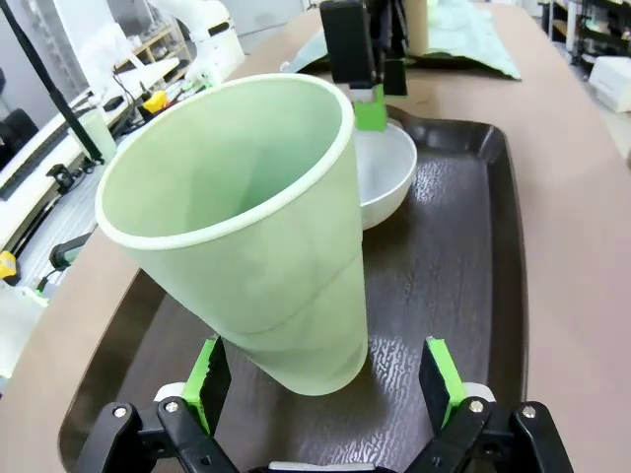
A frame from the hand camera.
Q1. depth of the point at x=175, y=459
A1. 19.0 centimetres

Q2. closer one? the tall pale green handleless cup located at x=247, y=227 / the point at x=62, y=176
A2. the tall pale green handleless cup located at x=247, y=227

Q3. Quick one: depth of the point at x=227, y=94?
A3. 11.7 centimetres

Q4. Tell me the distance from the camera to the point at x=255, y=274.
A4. 9.0 centimetres

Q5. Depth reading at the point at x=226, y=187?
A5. 13.4 centimetres

